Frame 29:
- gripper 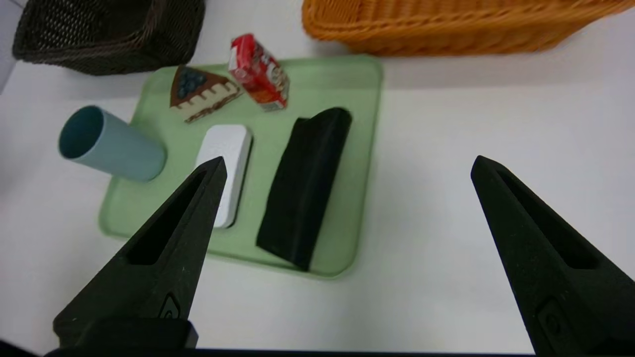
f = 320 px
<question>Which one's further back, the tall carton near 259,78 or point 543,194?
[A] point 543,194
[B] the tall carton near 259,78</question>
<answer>B</answer>
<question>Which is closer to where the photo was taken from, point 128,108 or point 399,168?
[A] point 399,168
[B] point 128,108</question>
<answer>A</answer>
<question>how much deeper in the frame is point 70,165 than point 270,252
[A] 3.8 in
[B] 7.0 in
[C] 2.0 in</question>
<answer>B</answer>
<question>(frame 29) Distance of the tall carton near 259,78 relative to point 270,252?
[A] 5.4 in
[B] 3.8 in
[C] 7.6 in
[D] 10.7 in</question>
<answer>C</answer>
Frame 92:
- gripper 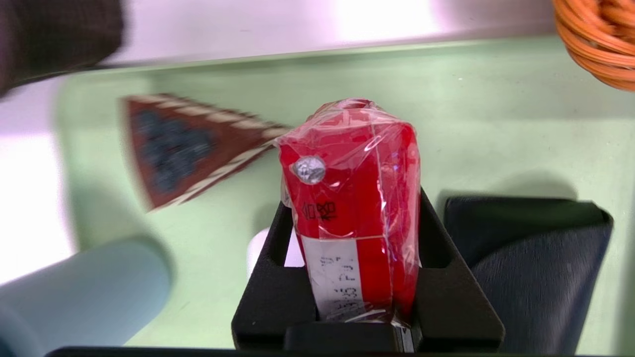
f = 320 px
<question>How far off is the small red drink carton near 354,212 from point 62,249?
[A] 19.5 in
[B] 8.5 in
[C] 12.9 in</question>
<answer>C</answer>
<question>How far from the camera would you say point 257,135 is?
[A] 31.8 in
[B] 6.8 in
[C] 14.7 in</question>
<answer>B</answer>
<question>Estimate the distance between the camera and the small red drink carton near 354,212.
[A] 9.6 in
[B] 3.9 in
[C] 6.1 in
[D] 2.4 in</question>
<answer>D</answer>
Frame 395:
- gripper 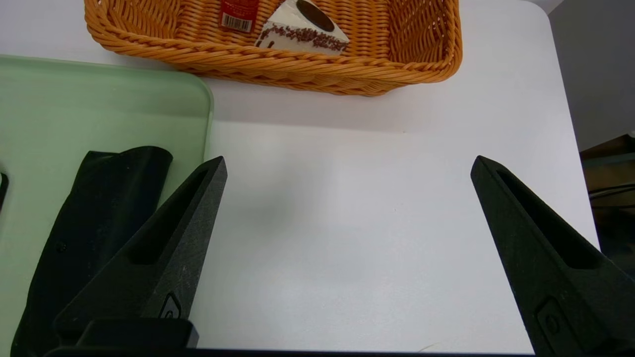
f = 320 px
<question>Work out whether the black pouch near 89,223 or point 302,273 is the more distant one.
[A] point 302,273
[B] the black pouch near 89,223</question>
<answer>A</answer>
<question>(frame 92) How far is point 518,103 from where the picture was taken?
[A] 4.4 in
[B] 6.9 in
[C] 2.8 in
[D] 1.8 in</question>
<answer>B</answer>
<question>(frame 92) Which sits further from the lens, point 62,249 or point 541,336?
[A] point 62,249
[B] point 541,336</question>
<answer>A</answer>
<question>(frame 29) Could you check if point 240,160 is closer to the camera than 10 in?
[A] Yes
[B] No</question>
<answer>B</answer>
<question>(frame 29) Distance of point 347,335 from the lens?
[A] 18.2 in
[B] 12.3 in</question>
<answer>B</answer>
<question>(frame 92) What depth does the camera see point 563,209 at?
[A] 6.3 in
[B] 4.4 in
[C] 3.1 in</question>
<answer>A</answer>
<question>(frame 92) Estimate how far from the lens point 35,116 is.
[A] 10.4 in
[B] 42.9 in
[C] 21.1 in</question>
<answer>A</answer>
